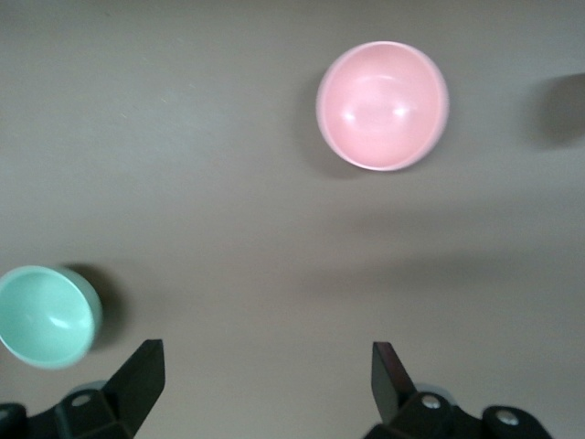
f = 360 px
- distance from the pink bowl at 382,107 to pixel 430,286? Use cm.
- ~23.8 cm
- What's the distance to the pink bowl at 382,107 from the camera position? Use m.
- ~0.422 m
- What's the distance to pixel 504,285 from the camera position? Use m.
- ~0.458 m
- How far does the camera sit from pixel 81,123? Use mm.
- ~462 mm
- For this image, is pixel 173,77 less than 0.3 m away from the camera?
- no
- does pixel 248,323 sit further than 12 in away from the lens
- yes
